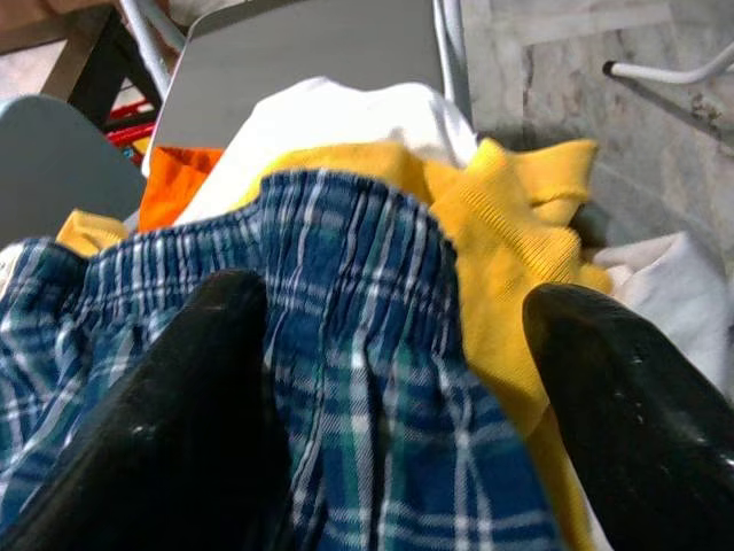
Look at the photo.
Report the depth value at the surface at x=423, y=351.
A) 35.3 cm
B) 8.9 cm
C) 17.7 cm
B)
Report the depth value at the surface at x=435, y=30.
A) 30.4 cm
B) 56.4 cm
B)
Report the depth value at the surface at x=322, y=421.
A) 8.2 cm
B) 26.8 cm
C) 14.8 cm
A)
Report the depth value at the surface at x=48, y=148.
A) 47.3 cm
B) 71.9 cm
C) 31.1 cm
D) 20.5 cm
C)
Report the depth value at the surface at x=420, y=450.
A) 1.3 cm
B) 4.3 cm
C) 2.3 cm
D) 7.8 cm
D)
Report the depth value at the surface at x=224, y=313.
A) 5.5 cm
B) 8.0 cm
B)
